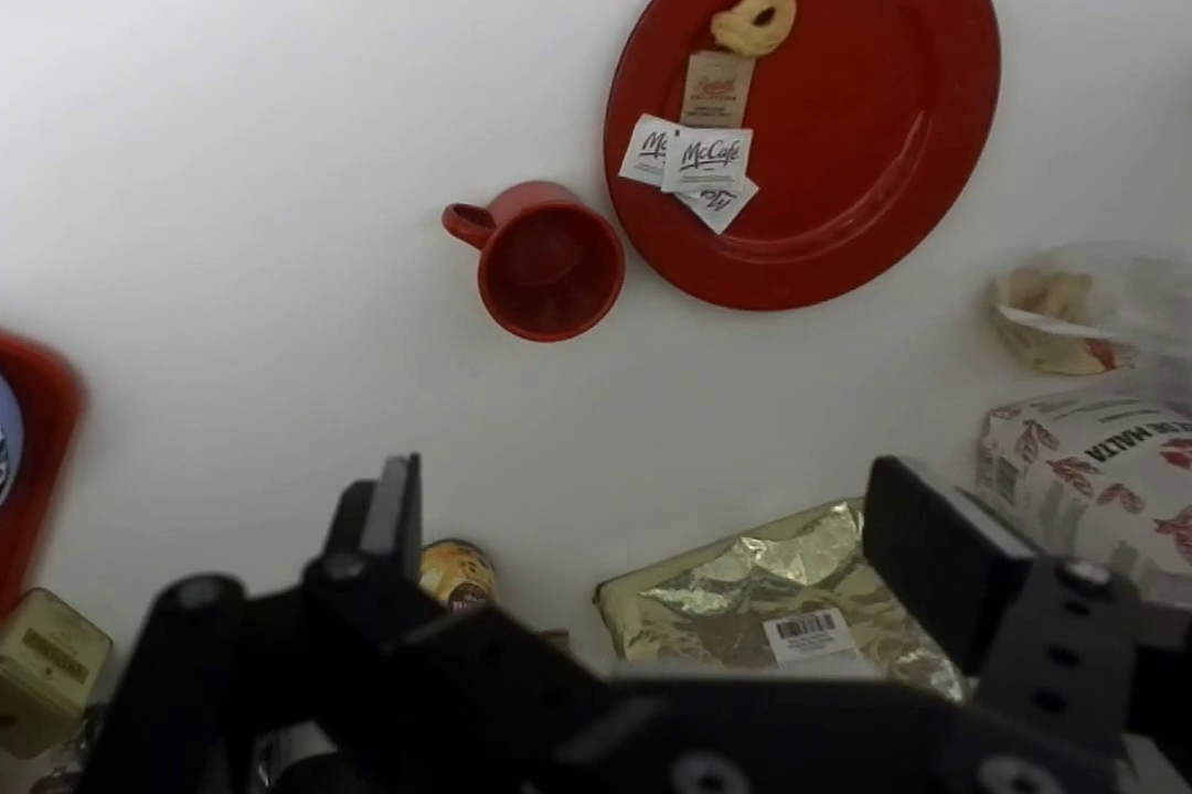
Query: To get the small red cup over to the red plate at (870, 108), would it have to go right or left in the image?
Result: right
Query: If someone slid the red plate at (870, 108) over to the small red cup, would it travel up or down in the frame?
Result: down
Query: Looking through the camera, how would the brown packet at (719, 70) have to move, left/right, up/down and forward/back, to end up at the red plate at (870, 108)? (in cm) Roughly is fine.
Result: right 11 centimeters / down 2 centimeters / forward 2 centimeters
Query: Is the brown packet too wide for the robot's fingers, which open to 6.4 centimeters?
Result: no
